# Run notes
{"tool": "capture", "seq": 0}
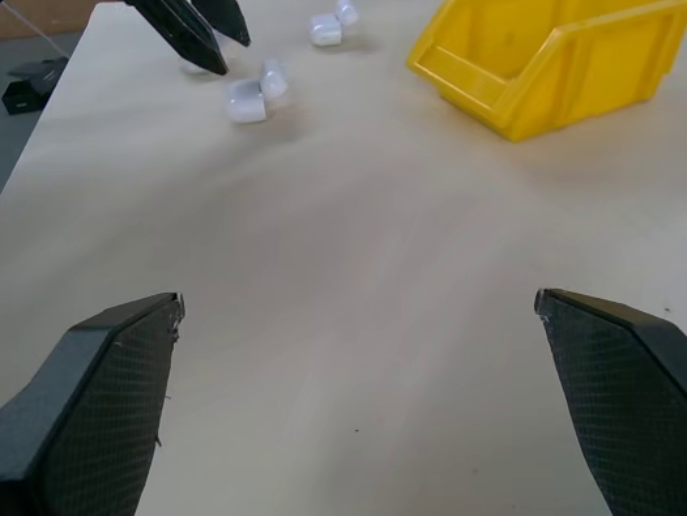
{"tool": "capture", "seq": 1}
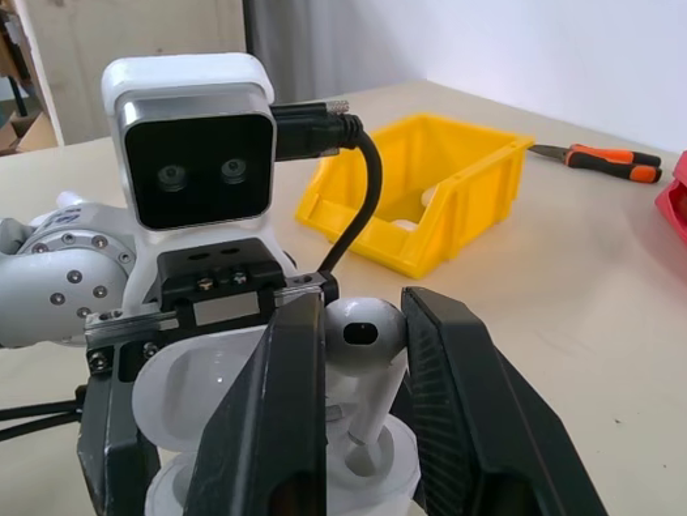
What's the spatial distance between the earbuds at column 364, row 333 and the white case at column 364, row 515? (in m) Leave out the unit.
0.037
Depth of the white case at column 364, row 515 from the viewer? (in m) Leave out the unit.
0.100
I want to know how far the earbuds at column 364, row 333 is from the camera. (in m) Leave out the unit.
0.095
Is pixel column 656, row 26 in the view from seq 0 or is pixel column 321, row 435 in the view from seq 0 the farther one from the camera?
pixel column 656, row 26 in the view from seq 0
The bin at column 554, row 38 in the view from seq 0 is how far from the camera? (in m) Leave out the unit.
0.315
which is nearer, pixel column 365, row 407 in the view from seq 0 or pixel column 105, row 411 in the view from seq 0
pixel column 105, row 411 in the view from seq 0
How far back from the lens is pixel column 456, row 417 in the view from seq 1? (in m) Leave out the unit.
0.064
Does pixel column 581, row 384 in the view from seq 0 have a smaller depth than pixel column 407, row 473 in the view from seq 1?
Yes.
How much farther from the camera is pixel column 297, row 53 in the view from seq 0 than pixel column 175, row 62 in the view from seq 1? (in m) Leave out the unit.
0.364
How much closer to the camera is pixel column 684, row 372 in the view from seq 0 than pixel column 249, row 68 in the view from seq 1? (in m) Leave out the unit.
0.080
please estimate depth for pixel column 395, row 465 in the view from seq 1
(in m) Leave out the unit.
0.108
